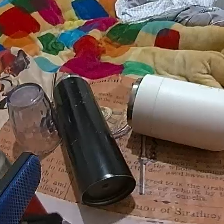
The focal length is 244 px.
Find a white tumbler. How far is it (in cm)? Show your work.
Location: (183, 117)
Opposite edges: (176, 142), (189, 82)
Size in the image = sqrt((189 - 176)^2 + (142 - 82)^2) = 61 px
Real size: about 8.0 cm
Depth = focal length * real size / size in the image = 244 * 8.0 / 61 = 32.0 cm
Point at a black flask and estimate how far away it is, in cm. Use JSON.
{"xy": [93, 139], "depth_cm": 26.9}
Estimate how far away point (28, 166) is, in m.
0.099
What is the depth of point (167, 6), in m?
0.976
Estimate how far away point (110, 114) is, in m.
0.389
